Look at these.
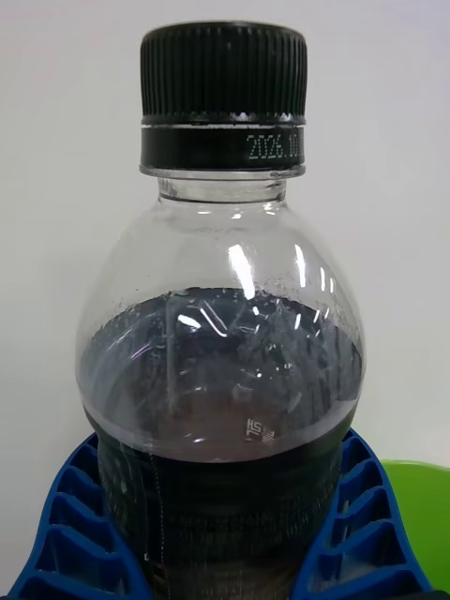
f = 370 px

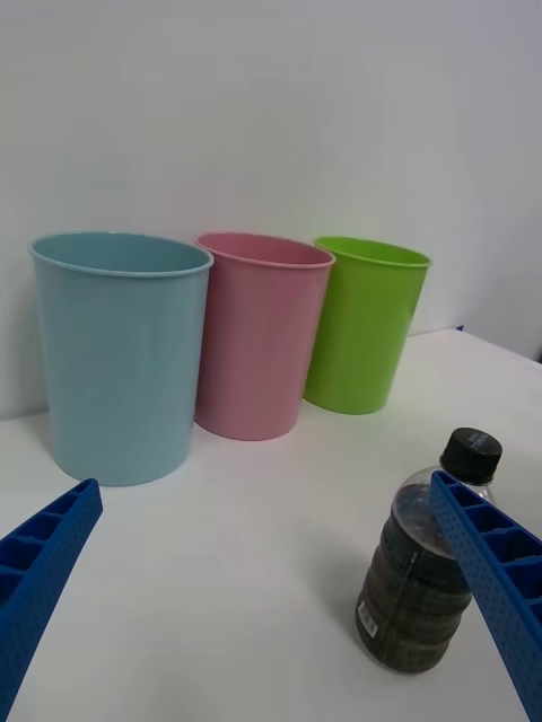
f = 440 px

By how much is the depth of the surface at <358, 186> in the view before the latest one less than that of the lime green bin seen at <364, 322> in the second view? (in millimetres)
269

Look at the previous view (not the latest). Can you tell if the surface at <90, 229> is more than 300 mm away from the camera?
No

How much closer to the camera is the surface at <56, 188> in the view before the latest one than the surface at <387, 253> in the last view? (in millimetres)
448

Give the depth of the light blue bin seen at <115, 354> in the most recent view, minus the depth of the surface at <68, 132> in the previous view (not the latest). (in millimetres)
161

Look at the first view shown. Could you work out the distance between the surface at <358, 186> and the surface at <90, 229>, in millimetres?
212

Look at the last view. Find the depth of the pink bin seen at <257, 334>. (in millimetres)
474

